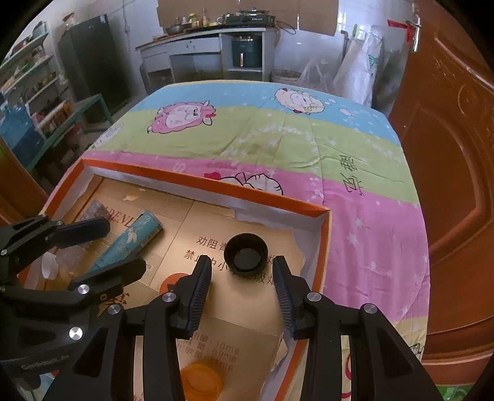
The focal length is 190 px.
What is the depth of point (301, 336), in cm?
6.5
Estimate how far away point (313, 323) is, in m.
0.066
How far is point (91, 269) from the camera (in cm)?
11.7
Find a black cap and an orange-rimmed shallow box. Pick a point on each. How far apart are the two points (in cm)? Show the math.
Black cap: at (246, 251), depth ≈ 13.4 cm
Orange-rimmed shallow box: at (90, 177), depth ≈ 20.0 cm
Difference across the image ≈ 23.0 cm
Depth difference = 20.0 − 13.4 = 6.6 cm
Distance = √(difference across the image² + depth difference²) = √(23.0² + 6.6²) = 23.9 cm
